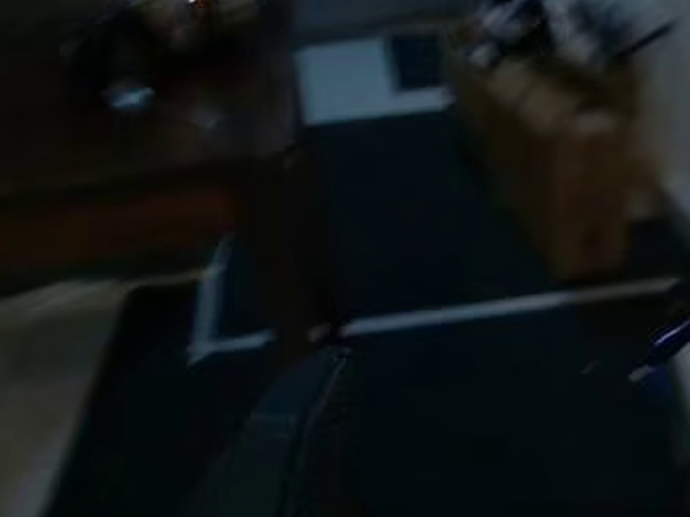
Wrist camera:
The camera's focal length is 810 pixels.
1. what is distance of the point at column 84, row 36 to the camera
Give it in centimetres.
approximately 83.6 centimetres
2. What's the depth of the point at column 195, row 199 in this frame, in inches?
approximately 25.3 inches
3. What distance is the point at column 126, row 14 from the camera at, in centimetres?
approximately 84.8 centimetres
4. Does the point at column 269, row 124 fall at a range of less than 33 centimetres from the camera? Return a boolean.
false
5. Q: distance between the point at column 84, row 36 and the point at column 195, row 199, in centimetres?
approximately 29.7 centimetres
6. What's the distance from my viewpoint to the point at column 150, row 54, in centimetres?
approximately 88.5 centimetres
